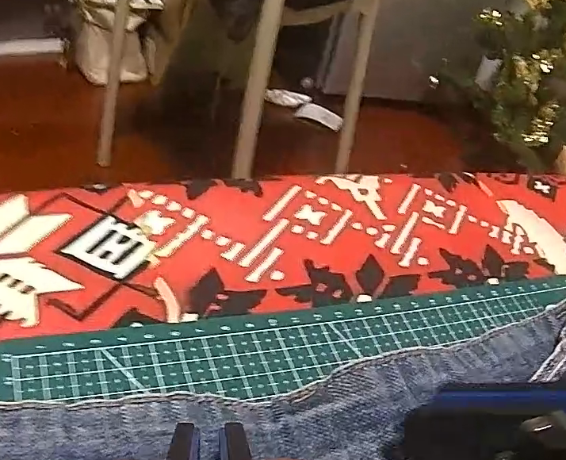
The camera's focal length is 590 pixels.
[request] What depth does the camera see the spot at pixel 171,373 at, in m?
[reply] Approx. 0.203 m.
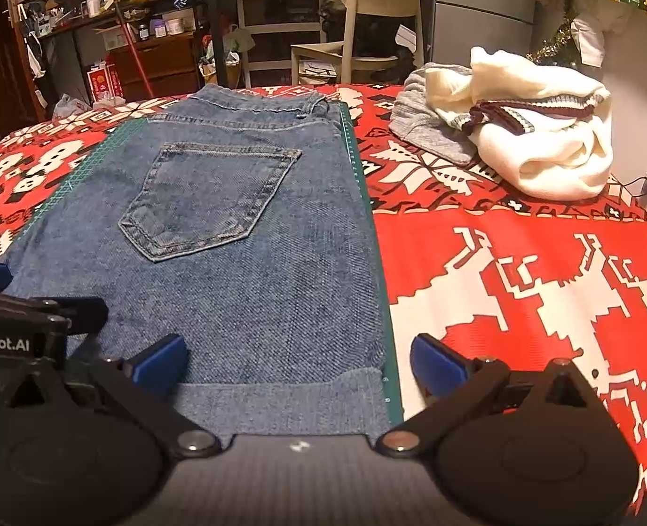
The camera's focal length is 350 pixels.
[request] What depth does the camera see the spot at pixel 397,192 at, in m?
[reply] Approx. 0.256 m.
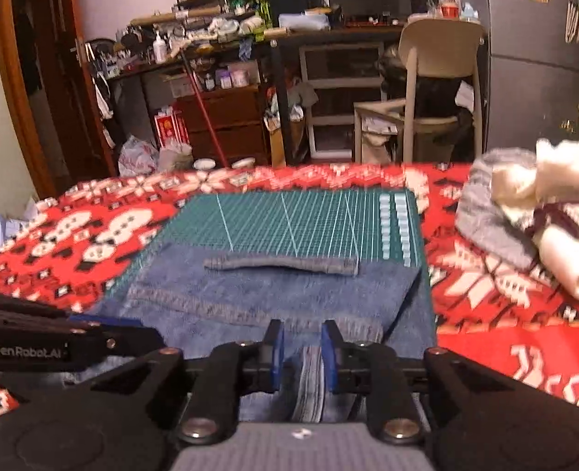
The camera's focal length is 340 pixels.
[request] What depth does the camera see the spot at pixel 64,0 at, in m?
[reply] Approx. 1.484 m.
